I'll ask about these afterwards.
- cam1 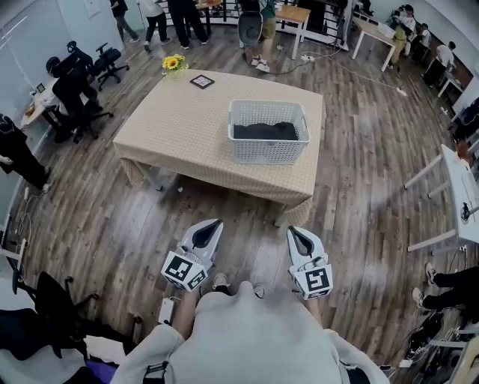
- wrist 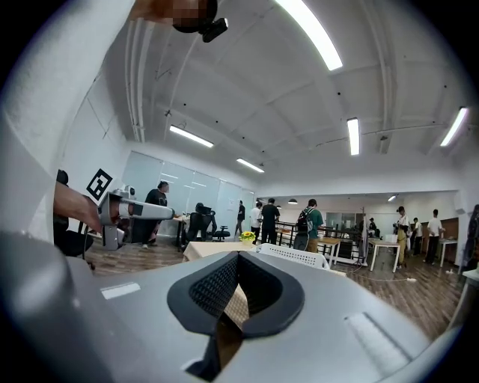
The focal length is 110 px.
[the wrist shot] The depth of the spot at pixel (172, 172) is 326 cm.
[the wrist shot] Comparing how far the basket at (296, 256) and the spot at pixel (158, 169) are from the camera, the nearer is the basket at (296, 256).
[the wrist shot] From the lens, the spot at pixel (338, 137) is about 253 cm away.
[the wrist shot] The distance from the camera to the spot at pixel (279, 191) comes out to 467 cm.
